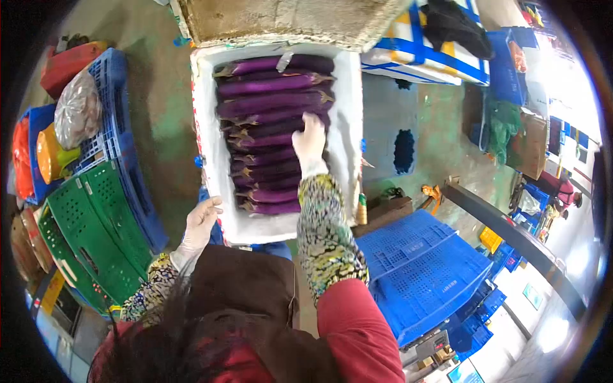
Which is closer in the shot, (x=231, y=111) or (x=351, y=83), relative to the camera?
(x=351, y=83)

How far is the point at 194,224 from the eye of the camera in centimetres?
34.7

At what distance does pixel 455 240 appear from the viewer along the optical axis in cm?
80.8

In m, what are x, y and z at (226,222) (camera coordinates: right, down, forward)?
(-0.254, 0.086, 0.569)

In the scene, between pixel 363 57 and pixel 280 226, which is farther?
pixel 280 226

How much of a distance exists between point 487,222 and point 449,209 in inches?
21.96

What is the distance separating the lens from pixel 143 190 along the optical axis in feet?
2.47

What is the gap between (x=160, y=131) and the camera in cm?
76.9

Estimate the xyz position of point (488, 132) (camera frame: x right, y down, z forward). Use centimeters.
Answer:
(164.3, -56.3, 112.5)

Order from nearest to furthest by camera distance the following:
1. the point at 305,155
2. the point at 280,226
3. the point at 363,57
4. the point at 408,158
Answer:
1. the point at 305,155
2. the point at 363,57
3. the point at 280,226
4. the point at 408,158

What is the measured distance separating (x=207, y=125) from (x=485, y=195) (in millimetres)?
2877

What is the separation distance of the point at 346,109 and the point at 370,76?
41.0 cm

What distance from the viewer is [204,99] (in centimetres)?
41.0

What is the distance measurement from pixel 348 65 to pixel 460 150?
142.5 centimetres

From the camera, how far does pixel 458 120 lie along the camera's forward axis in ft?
3.94

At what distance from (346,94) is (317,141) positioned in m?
0.19

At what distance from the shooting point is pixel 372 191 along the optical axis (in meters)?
1.18

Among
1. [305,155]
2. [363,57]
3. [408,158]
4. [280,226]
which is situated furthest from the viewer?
[408,158]

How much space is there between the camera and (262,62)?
0.47 m

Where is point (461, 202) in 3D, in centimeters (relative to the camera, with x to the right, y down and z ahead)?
(115.6, 5.8, 113.2)

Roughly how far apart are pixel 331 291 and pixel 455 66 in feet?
2.41

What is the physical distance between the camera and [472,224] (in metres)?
1.95
